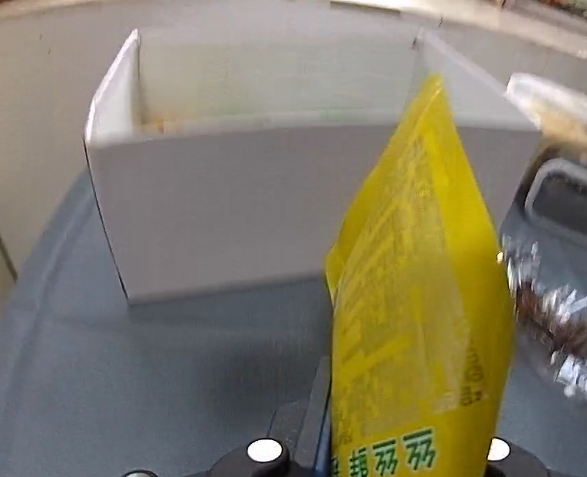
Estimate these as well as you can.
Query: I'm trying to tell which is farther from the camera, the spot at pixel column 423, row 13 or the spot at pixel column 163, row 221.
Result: The spot at pixel column 423, row 13
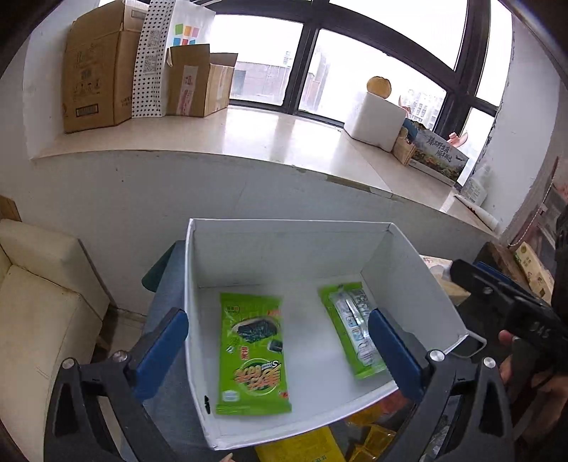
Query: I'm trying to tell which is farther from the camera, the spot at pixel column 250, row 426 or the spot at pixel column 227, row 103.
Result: The spot at pixel column 227, row 103
